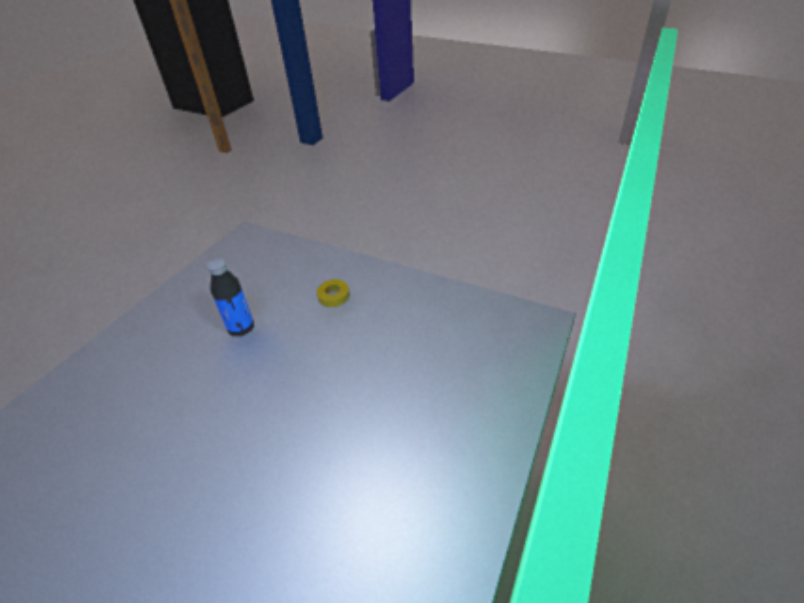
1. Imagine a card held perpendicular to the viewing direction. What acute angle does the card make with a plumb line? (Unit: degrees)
44 degrees.
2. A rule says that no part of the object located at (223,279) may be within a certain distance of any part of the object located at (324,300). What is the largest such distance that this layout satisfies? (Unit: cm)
13 centimeters.
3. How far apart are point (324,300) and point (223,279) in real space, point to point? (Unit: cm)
20 centimeters.
